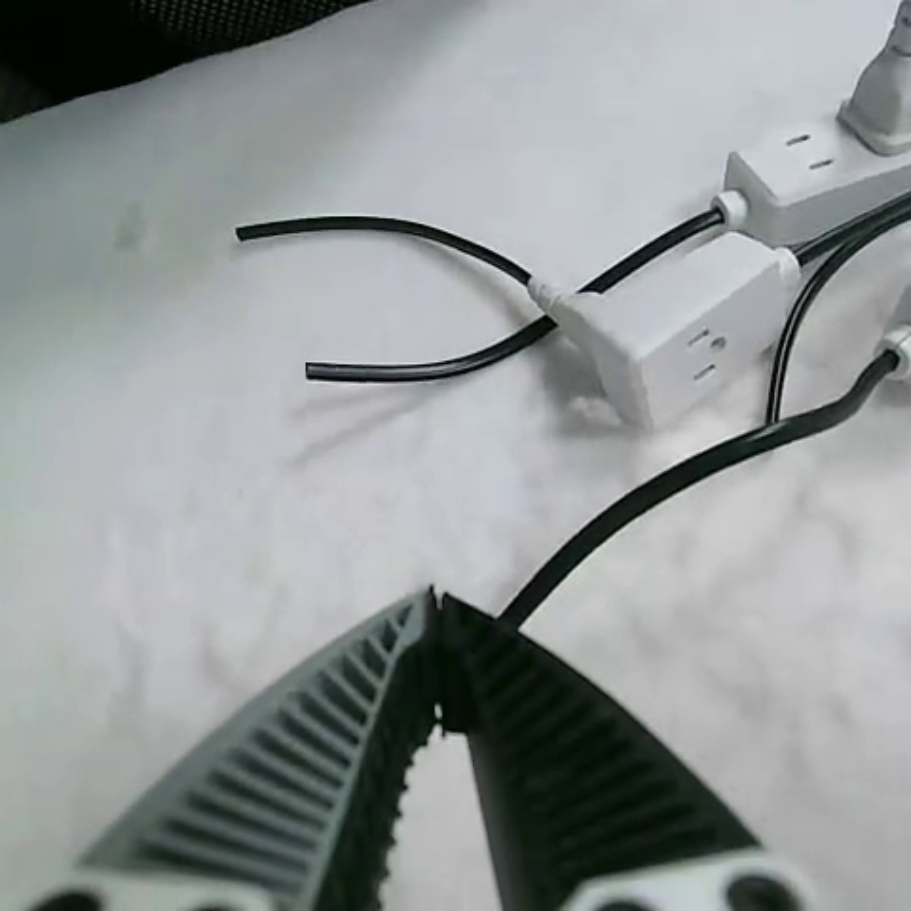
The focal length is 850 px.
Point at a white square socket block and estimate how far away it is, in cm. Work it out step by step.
Pixel: (811, 175)
Edges: (802, 124), (848, 220)
Size in the image = sqrt((848 - 802)^2 + (220 - 124)^2) = 106 px
True size: about 2.9 cm
Distance from the camera = focal length * true size / size in the image = 850 * 2.9 / 106 = 23.3 cm
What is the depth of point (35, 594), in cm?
24.0
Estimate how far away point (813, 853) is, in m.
0.159
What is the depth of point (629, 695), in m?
0.184
